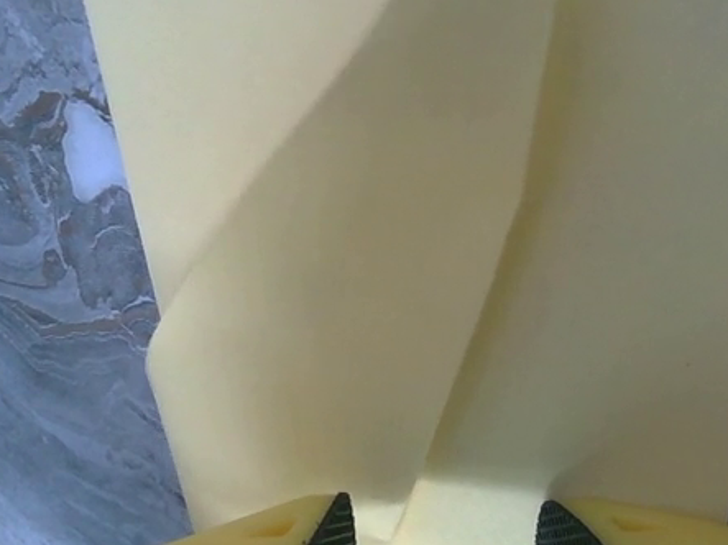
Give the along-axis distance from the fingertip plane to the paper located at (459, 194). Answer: 0.005 meters
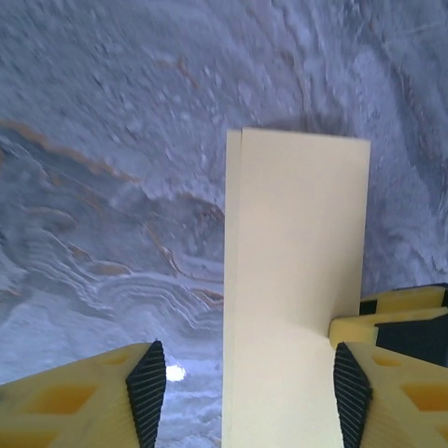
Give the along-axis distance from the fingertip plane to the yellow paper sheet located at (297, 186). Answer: 0.118 meters
